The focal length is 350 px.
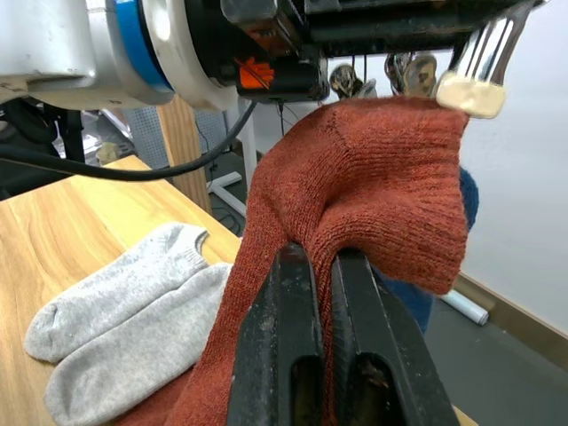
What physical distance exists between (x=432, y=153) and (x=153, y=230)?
0.394m

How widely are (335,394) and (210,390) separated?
0.048 metres

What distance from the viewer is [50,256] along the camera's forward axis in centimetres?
39.7

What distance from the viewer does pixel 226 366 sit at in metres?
0.100

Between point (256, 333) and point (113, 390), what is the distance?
0.792ft

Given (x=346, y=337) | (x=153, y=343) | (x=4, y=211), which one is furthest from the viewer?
(x=4, y=211)

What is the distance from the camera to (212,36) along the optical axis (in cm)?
11.1

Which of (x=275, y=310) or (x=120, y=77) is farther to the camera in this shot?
(x=120, y=77)

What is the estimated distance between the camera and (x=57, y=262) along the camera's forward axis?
1.276ft

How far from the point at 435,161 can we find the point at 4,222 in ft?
1.812

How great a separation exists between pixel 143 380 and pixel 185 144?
0.366 metres

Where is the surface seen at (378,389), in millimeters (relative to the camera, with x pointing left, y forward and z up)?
(-16, 60, -31)

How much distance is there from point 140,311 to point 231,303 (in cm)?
24.1

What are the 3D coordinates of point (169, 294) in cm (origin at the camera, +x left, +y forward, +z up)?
(10.7, 32.1, -7.8)

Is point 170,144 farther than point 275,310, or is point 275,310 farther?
point 170,144

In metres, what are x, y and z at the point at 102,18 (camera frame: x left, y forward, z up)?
(0.056, 0.105, 0.059)

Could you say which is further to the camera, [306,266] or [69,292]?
[69,292]

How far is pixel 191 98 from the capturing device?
11.9 cm

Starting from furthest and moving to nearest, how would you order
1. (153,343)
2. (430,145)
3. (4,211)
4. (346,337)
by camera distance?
(4,211) > (153,343) > (430,145) > (346,337)

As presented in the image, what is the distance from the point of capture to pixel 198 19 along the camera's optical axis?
108mm

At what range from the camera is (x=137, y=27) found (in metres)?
0.108

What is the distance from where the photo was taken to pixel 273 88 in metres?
0.117

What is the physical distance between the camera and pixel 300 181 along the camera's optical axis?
0.328 ft
